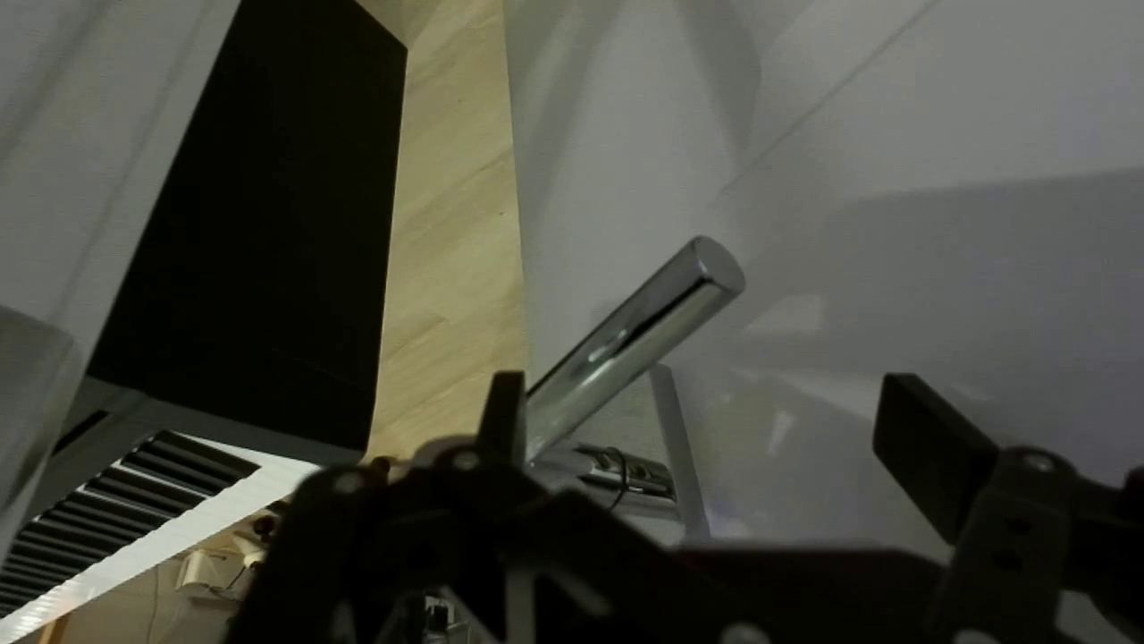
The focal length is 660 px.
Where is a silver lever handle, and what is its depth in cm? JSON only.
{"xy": [697, 283], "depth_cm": 16.1}
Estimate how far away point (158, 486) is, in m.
0.619
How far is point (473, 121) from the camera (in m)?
1.297
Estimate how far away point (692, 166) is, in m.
0.286
